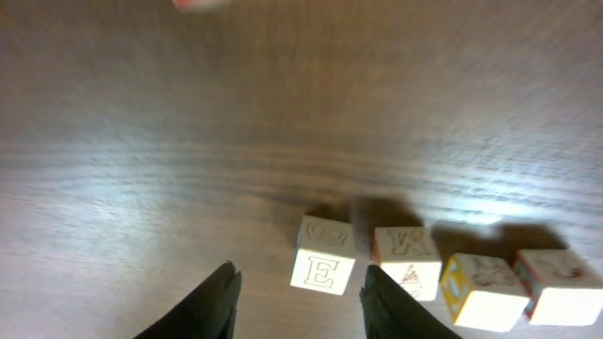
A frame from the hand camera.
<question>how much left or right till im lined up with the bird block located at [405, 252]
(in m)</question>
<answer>0.056m to the right</answer>
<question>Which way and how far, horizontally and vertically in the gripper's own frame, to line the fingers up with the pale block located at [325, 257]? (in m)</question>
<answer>0.014m to the right, 0.036m down</answer>
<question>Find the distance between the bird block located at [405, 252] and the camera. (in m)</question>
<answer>0.161m</answer>
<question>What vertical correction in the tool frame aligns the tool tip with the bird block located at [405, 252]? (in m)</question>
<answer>0.036m down</answer>
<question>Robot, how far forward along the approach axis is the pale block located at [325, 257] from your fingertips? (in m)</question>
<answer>0.053m</answer>
